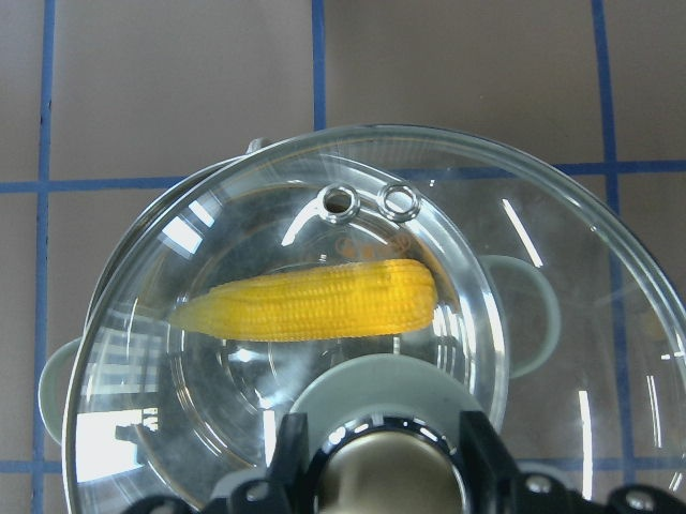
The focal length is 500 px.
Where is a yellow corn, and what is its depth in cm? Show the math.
Location: (382, 297)
Edges: (300, 270), (306, 339)
Apparent size = sqrt((306 - 300)^2 + (339 - 270)^2) = 69 px
True size: about 3.6 cm
Depth = focal length * true size / apparent size = 500 * 3.6 / 69 = 26.1 cm
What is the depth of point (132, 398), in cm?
20.8
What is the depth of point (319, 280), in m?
0.267
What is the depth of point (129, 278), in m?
0.205
